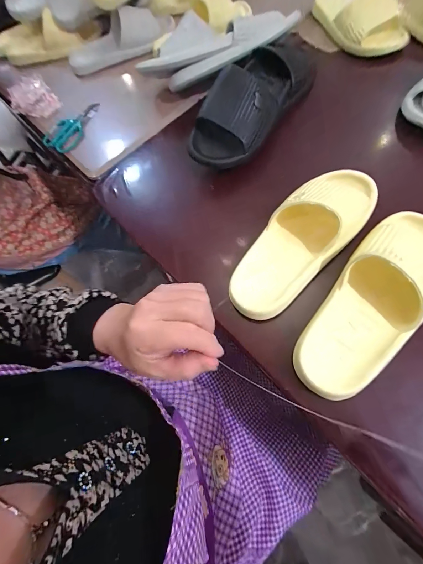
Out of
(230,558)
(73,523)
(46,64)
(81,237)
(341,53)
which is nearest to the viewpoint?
(73,523)

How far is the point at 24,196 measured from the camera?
0.82m

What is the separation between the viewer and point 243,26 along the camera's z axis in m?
0.49

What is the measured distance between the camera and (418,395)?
0.992 feet

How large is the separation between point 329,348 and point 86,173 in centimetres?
53.5

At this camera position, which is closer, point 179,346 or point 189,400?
point 179,346

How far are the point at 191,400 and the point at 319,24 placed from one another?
0.84 m

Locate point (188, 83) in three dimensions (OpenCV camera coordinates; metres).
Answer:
(-0.048, -0.406, 0.543)

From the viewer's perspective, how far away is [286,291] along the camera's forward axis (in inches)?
13.70

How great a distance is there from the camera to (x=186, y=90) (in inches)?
22.21

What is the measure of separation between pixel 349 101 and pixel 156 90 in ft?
1.38

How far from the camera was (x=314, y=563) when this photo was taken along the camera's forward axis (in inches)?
32.64

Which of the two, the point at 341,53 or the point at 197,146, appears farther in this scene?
the point at 341,53

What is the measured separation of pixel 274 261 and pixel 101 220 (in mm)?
762

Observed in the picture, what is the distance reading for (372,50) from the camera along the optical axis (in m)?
0.53

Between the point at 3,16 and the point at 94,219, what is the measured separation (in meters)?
0.58

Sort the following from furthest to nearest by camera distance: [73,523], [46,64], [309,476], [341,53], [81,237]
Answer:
1. [81,237]
2. [46,64]
3. [341,53]
4. [309,476]
5. [73,523]

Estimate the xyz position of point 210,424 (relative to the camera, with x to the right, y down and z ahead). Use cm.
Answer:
(-0.2, 23.2, 43.2)

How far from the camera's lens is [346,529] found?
849 mm

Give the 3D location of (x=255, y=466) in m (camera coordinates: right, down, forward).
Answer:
(0.074, 0.314, 0.452)

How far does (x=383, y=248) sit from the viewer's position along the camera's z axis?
11.91 inches

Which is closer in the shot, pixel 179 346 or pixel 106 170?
pixel 179 346

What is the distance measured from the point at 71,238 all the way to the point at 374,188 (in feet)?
2.76
